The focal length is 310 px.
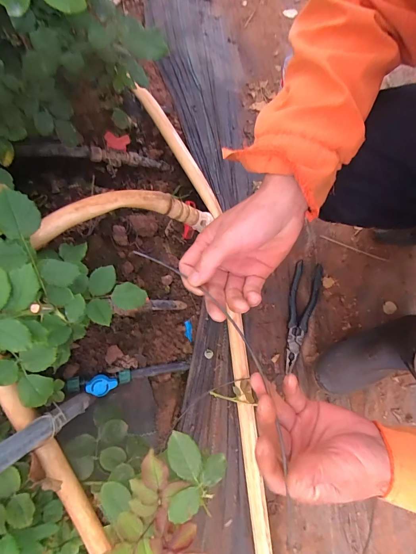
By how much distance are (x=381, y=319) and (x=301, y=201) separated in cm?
45.9

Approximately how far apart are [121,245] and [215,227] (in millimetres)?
337

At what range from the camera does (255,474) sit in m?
0.565

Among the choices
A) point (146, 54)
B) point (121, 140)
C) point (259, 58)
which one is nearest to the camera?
point (146, 54)

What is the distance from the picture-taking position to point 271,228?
0.270 meters

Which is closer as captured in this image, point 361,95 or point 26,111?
point 361,95

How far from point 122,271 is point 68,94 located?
308mm

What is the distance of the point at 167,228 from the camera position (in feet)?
2.009

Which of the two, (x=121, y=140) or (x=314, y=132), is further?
(x=121, y=140)

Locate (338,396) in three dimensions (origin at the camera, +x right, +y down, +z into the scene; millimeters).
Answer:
(254, 234, 601)

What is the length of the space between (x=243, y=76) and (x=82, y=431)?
82.6cm

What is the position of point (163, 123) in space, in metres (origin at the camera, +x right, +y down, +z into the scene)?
(-0.089, -0.308, 0.618)

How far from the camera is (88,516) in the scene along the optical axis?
1.345ft

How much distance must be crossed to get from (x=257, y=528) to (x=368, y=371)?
0.349 meters

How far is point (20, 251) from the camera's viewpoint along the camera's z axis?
303 mm

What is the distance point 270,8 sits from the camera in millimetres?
781

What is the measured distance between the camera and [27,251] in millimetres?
307

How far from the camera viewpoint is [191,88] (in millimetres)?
697

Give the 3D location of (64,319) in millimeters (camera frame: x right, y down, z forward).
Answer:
(-148, 44, 318)

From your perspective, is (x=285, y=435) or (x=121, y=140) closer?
(x=285, y=435)

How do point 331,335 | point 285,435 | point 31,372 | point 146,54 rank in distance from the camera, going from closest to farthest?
1. point 285,435
2. point 31,372
3. point 146,54
4. point 331,335

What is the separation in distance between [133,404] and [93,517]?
0.543 ft

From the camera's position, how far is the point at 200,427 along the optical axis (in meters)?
0.593
